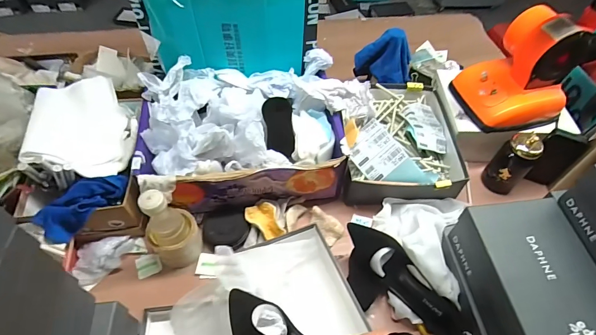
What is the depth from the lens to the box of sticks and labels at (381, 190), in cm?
83.1
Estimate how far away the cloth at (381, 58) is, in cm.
88.7
